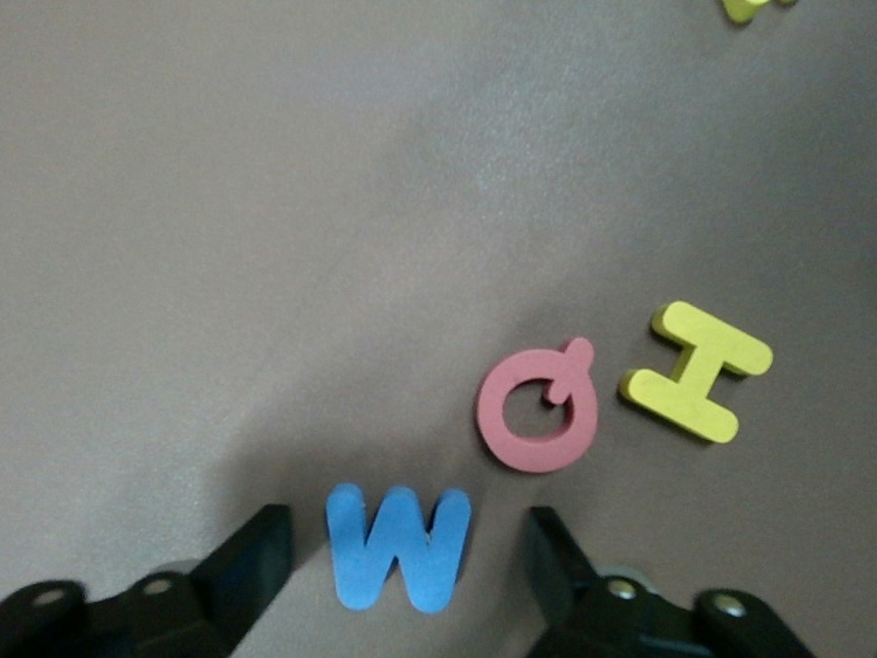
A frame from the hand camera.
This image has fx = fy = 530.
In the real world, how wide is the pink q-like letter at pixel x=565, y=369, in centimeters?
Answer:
3.2 centimeters
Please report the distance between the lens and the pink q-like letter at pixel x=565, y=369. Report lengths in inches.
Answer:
5.5 inches
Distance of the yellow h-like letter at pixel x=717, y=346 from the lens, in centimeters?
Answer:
14.0 centimeters
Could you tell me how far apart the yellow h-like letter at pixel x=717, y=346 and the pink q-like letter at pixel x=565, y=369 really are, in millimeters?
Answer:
41 millimeters
